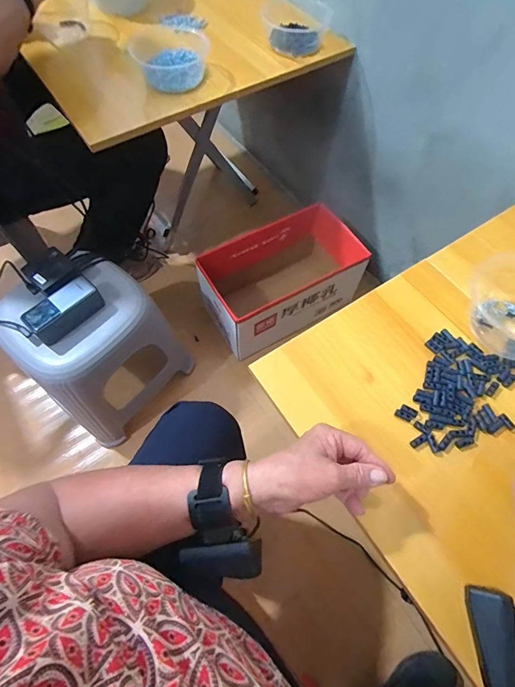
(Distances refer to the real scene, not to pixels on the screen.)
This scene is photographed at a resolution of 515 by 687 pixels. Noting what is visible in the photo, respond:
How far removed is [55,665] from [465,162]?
2.890ft

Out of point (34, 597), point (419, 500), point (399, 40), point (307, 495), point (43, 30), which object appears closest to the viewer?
point (34, 597)

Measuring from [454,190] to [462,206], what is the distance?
3.9cm

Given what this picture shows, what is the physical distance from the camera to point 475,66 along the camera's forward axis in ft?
1.992

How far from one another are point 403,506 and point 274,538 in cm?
44.9

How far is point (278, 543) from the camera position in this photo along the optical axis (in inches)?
29.04

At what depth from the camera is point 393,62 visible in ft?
2.244

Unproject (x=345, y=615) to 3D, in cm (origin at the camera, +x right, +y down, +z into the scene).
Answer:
(16.4, 50.7, 69.9)

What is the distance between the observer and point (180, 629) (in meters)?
0.236

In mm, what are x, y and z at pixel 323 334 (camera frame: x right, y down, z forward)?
(81, -11, 454)

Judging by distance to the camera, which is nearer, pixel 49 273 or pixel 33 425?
pixel 49 273

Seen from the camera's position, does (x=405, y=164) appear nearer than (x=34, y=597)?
No

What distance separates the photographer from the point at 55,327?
638 mm

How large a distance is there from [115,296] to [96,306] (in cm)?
4.2

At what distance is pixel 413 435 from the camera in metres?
0.398

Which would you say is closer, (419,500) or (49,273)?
(419,500)

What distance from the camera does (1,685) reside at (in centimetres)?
15.5

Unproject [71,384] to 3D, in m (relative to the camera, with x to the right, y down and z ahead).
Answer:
(-0.325, 0.071, 0.652)

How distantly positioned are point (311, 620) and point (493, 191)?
2.894ft

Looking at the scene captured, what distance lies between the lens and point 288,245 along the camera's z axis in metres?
1.001

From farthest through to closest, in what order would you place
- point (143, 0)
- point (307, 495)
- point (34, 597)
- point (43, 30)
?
1. point (143, 0)
2. point (43, 30)
3. point (307, 495)
4. point (34, 597)

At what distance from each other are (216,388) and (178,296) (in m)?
0.293

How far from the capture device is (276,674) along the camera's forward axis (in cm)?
30.2
